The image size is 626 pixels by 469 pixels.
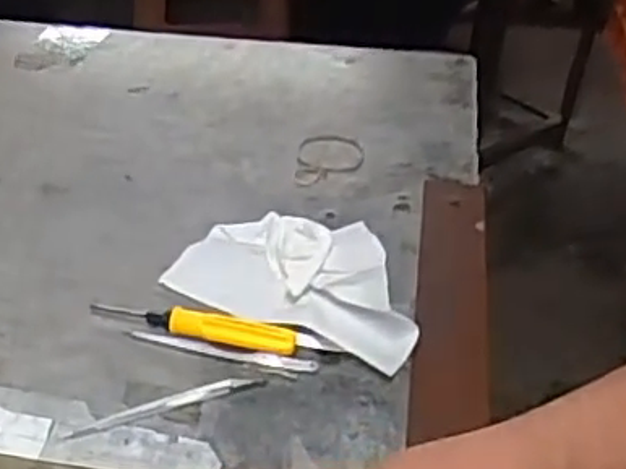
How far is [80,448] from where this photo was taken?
44.0cm

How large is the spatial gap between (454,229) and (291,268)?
113mm

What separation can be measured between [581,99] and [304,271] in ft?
4.46

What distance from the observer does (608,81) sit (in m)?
1.79

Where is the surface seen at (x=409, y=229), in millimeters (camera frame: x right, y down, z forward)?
(57, -3, 588)

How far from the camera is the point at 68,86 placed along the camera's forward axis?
71.8 cm

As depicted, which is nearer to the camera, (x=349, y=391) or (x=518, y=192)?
(x=349, y=391)

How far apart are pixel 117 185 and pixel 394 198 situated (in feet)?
0.61

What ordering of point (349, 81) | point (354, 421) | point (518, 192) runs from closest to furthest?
point (354, 421), point (349, 81), point (518, 192)

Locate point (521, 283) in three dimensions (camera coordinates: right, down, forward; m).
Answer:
(0.321, 0.077, 1.537)

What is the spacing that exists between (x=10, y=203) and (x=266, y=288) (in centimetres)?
19.3

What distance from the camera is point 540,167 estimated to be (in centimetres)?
165.5

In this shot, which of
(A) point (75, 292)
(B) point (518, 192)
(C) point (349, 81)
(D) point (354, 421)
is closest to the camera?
(D) point (354, 421)

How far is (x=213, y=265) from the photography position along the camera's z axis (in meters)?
0.55

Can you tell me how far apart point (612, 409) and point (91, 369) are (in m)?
0.25

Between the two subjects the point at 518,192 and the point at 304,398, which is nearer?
the point at 304,398

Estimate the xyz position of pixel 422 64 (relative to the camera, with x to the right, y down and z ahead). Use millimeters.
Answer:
(83, -133, 746)

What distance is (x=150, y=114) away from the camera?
0.69 m

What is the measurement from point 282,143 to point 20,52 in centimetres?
25.6

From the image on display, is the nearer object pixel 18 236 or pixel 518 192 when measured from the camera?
pixel 18 236

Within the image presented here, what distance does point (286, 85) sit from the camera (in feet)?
2.36

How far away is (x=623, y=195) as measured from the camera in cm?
161.2

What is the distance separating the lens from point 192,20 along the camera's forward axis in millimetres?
2153
